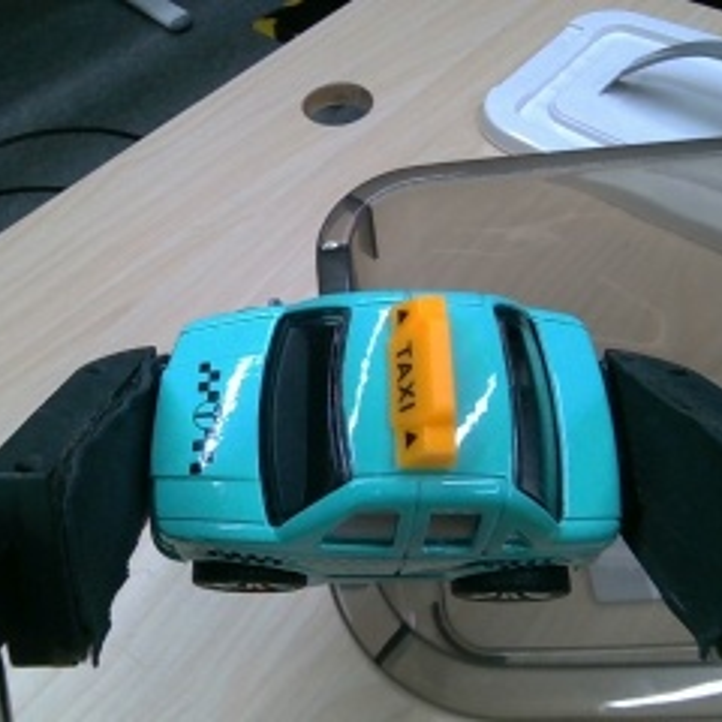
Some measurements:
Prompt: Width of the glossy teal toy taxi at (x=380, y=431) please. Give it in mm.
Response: about 33 mm

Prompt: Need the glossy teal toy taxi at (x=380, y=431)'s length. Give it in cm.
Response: about 5.4 cm

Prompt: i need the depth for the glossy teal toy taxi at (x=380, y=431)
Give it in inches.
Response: about 2.6 in

